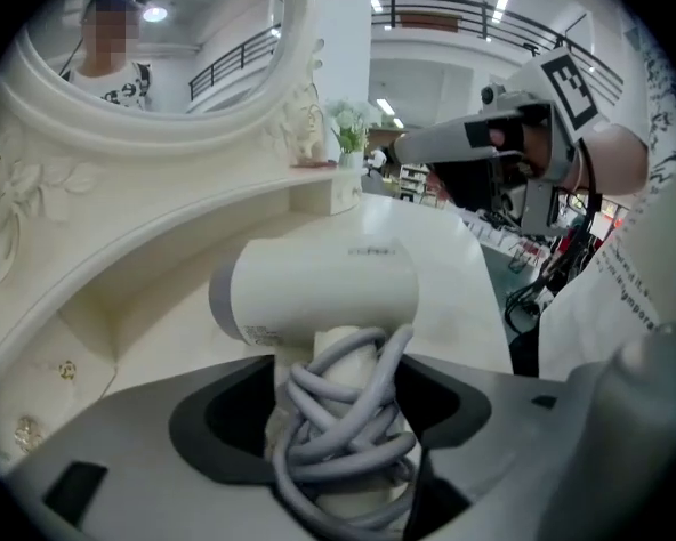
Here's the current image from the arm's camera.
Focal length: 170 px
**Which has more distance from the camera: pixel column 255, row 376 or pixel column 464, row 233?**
pixel column 464, row 233

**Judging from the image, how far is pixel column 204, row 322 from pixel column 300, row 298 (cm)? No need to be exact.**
12

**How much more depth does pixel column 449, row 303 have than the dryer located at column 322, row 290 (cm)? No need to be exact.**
8

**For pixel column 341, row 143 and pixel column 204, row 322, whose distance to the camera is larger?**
pixel column 341, row 143

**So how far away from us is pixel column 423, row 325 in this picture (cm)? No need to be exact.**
14

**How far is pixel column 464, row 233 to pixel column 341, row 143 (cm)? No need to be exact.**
41

